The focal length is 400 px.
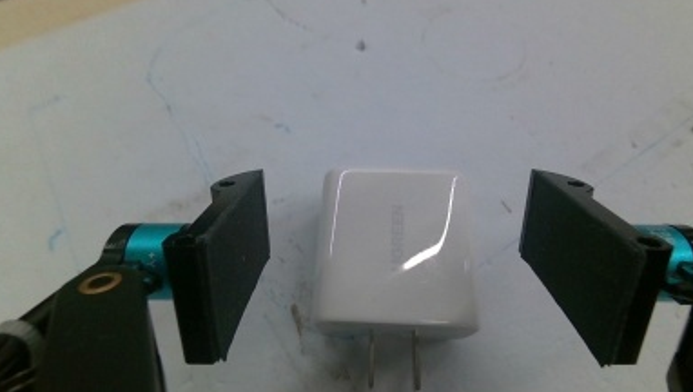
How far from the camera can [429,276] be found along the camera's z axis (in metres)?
0.110

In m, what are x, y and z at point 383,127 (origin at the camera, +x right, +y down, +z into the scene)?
(0.016, -0.029, 0.168)

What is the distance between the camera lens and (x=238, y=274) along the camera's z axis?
90mm

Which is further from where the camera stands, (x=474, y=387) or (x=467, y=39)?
(x=467, y=39)

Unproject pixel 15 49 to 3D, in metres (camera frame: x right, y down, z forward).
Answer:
(-0.161, -0.071, 0.196)

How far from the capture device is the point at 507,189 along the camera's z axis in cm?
15.3

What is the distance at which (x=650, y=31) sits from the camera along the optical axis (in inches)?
7.45

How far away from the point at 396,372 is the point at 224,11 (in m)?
0.188

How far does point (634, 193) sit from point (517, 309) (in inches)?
2.76

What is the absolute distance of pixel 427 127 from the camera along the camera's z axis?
16.7cm

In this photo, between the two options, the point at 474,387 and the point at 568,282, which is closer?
the point at 568,282

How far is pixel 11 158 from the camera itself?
6.57 inches

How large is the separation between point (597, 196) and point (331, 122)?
0.112 meters

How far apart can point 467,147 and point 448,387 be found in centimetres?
9.1

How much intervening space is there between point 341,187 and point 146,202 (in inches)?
3.26

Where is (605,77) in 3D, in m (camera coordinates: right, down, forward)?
(0.120, -0.055, 0.177)

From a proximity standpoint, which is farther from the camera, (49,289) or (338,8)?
(338,8)

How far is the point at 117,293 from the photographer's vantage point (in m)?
0.065

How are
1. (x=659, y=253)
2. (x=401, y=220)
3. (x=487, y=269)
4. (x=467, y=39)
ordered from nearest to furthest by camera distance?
(x=659, y=253), (x=401, y=220), (x=487, y=269), (x=467, y=39)

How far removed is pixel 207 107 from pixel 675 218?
0.642ft

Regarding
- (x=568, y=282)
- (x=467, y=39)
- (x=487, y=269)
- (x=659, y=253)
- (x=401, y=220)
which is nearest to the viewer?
(x=659, y=253)

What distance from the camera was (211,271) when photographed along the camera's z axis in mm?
75

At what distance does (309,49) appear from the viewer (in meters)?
0.190
